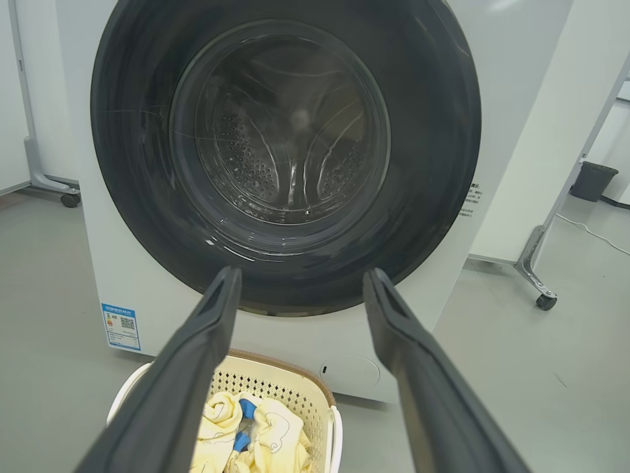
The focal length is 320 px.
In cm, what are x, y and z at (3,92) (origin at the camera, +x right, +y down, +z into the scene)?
(-97.7, -45.1, 92.2)

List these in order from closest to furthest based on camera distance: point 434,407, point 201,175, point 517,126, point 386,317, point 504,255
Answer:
point 434,407 → point 386,317 → point 517,126 → point 201,175 → point 504,255

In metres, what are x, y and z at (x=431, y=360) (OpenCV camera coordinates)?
(0.027, 0.028, 0.076)

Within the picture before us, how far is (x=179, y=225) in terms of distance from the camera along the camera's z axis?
456 mm

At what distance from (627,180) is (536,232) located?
2471mm

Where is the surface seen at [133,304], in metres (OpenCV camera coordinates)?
(-0.314, 0.118, 0.548)

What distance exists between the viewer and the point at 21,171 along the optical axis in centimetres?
104.6

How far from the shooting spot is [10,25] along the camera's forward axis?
889 mm

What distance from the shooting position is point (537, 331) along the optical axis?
3.148 feet

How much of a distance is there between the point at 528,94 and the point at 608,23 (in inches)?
33.14

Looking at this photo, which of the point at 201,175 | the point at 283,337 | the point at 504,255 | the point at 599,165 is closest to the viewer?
the point at 201,175

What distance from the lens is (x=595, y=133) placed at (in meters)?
0.987

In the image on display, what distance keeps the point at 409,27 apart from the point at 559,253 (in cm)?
161.8

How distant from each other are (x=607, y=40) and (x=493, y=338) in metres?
0.879

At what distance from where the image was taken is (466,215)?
43.7 cm

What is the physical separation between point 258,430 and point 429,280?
0.345 metres

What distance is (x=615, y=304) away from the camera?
117.1 centimetres

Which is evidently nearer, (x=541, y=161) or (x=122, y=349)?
(x=122, y=349)

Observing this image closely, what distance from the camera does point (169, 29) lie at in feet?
1.128

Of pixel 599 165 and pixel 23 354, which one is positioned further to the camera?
pixel 599 165

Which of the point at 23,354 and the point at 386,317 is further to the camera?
the point at 23,354

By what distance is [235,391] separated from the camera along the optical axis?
1.766 ft

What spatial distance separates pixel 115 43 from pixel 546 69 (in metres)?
0.481
